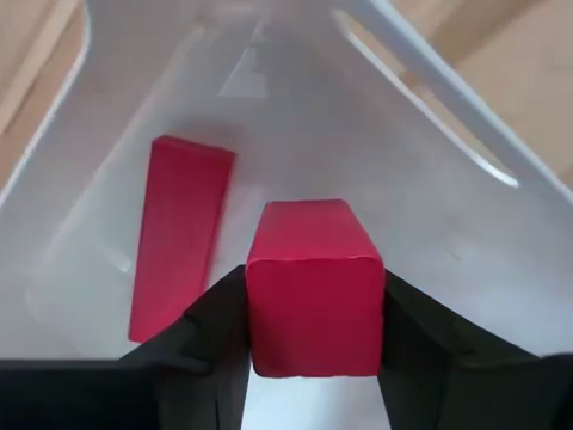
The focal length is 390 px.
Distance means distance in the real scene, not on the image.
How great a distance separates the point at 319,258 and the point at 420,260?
10.3cm

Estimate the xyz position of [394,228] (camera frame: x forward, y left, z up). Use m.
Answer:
(0.165, -0.045, -0.006)

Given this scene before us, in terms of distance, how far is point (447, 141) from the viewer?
0.151 meters

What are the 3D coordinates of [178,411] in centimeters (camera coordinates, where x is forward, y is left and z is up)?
(4.0, 1.2, -2.1)

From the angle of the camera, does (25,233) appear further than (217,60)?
Yes

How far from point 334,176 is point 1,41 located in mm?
137

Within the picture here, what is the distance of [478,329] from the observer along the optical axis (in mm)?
72

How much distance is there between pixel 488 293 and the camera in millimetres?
175

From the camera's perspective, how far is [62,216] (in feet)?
0.552

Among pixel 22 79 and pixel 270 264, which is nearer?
pixel 270 264

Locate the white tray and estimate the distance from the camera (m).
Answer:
(487, 257), 0.169 m

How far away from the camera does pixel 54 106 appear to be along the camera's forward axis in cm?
15.1

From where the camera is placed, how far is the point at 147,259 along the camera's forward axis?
156 millimetres

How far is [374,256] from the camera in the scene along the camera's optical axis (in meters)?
0.081

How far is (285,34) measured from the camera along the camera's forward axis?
0.455 feet

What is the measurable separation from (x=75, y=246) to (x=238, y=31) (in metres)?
0.118

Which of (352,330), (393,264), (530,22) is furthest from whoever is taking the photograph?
(393,264)

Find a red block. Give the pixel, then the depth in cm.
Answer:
[314,284], 8.2 cm

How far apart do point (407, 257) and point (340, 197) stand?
40 millimetres
